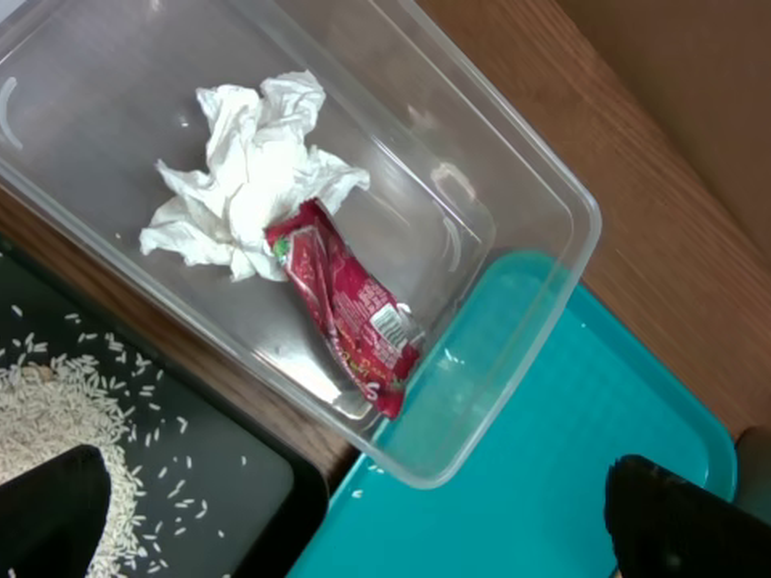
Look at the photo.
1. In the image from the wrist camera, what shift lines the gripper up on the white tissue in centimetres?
4.9 centimetres to the left, 0.6 centimetres up.
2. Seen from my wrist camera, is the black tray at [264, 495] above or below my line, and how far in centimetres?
17.9 centimetres down.
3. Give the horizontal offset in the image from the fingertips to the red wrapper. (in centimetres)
0.4 centimetres to the right.
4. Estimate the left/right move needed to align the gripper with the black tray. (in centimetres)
5.8 centimetres to the left.
